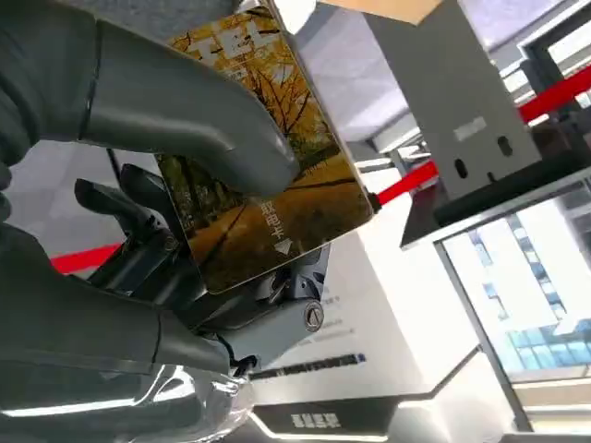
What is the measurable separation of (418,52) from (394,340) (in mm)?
2634

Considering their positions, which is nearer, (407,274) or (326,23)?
(326,23)

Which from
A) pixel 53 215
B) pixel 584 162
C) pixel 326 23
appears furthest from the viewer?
pixel 53 215

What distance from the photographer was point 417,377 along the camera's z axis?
3.101 m

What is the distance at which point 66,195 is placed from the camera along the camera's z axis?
2277 mm

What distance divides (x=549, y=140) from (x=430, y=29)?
37.8 centimetres

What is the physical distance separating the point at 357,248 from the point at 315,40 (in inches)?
71.53

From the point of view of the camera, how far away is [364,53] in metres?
2.220

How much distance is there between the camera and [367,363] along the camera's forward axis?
3.421 m

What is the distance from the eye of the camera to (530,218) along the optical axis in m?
3.540

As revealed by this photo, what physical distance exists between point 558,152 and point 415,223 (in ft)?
1.168

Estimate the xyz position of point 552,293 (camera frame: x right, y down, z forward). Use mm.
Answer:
(2249, 637, 3532)

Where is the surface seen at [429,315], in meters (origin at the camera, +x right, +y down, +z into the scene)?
(1.149, 0.806, 3.451)

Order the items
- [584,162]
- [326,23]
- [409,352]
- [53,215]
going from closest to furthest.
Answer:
[584,162]
[326,23]
[53,215]
[409,352]

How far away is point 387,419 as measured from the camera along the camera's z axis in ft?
11.057

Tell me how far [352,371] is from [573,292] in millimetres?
2000

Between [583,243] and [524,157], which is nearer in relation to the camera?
[524,157]

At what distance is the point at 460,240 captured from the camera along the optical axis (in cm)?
399.0

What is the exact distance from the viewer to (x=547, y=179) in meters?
0.828

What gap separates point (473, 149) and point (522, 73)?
2.872 metres

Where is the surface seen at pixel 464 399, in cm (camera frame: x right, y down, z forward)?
(136.6, 144.7, 325.2)

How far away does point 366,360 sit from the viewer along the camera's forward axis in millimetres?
3437
